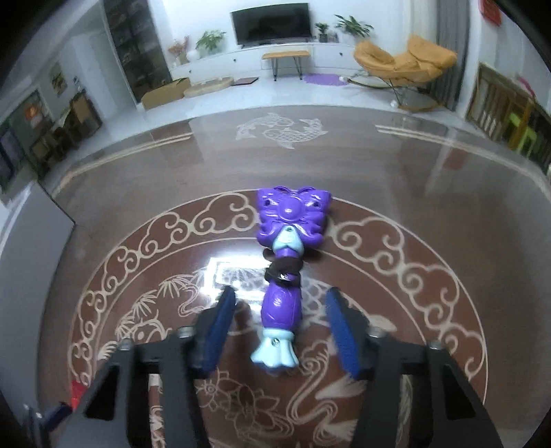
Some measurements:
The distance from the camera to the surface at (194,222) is 6.9 inches.
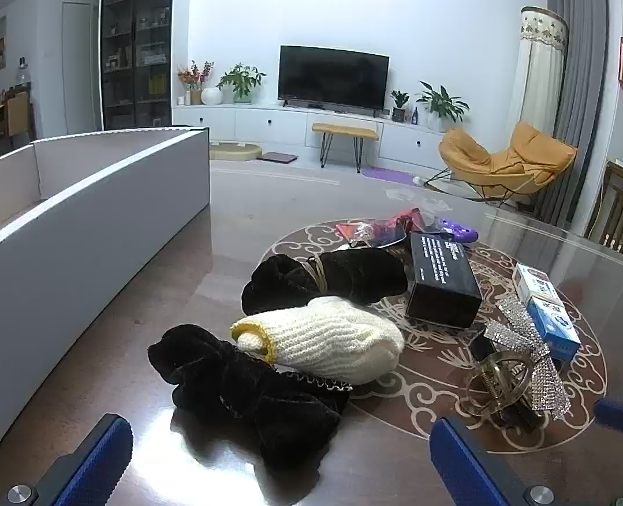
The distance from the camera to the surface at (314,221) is 17.0 inches.
